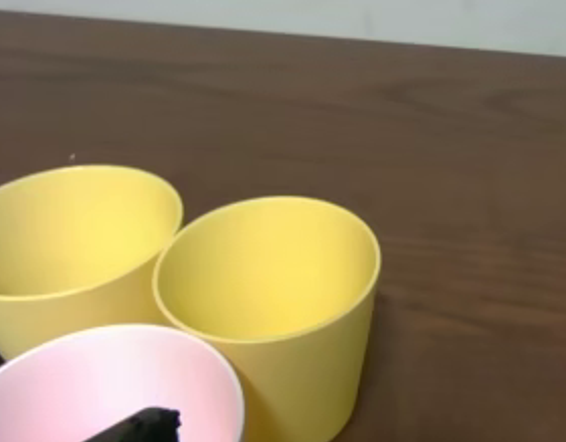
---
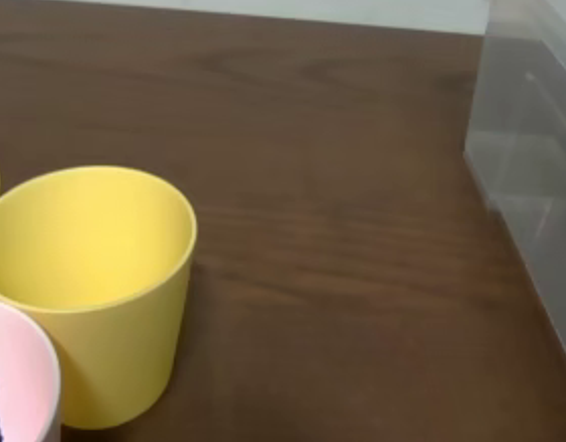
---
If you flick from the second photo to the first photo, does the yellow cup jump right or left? right
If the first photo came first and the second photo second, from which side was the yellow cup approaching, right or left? right
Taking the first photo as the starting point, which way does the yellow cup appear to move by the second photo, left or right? left
